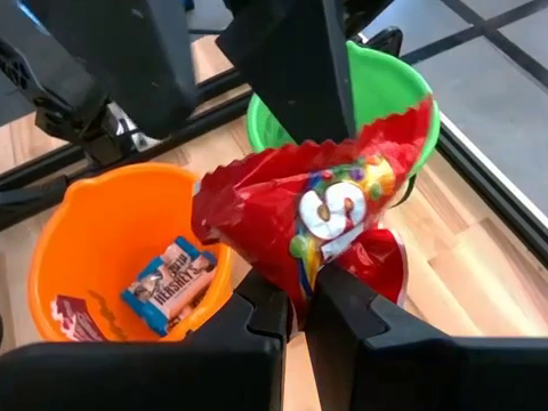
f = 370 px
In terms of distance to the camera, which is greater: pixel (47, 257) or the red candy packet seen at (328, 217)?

Pixel (47, 257) is further away.

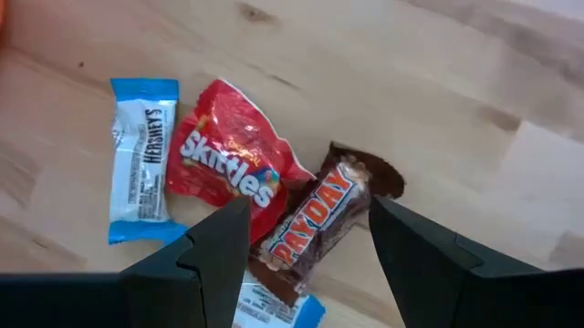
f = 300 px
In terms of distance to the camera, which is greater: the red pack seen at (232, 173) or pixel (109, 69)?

Pixel (109, 69) is further away.

